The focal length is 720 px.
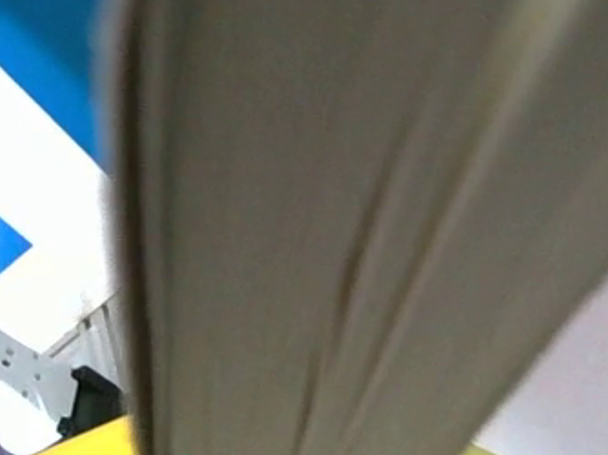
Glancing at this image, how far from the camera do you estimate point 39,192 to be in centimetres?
80.5

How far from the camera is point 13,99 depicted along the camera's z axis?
0.744 m

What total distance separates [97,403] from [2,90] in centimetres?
36.3

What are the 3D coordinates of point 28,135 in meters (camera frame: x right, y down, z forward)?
(-0.305, -0.101, 0.768)

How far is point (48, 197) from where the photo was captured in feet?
2.660

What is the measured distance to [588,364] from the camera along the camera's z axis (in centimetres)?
51.8

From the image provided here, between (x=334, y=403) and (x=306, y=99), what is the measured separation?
0.083ft

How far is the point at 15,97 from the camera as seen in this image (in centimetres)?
74.4

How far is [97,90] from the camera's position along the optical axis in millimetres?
774

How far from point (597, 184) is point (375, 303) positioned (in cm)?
2.0

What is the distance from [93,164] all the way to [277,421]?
0.795m

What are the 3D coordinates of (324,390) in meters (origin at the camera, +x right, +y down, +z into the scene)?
(0.002, 0.013, 0.061)

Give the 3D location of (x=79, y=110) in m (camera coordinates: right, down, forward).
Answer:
(-0.251, -0.131, 0.777)

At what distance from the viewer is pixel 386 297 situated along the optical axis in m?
0.059

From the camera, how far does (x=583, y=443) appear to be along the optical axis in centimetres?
48.6

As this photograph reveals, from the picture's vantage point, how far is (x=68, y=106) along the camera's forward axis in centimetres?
76.9
